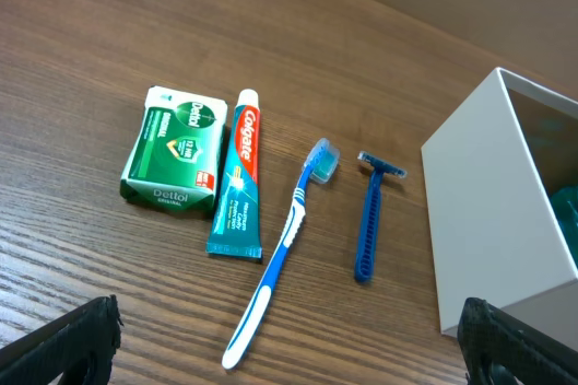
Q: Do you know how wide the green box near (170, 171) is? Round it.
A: Around 0.05 meters
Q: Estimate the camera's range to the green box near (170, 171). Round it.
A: Around 0.22 meters
